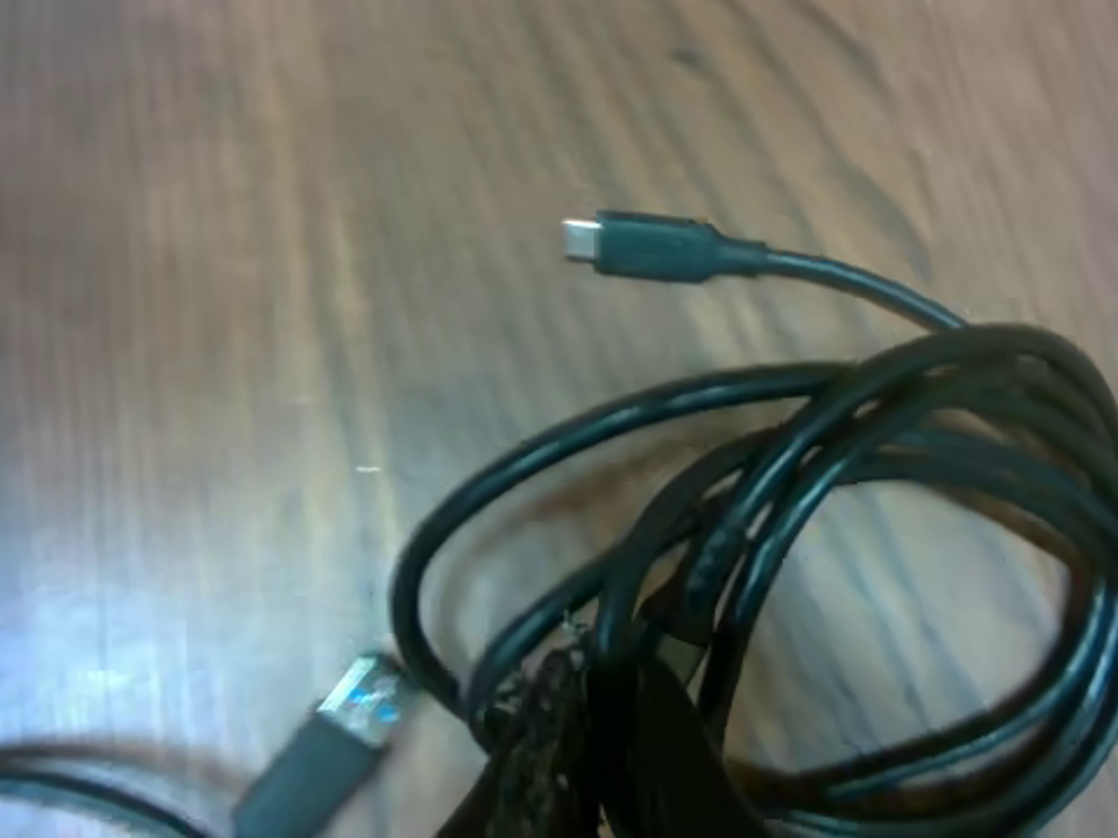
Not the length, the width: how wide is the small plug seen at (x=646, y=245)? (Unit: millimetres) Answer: 13 millimetres
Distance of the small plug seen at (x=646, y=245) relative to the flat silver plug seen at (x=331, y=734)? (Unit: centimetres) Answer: 11.2 centimetres
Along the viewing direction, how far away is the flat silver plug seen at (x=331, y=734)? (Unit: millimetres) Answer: 139 millimetres
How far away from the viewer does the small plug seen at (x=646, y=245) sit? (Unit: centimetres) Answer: 15.7 centimetres
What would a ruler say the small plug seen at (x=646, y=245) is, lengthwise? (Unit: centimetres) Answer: 4.2 centimetres
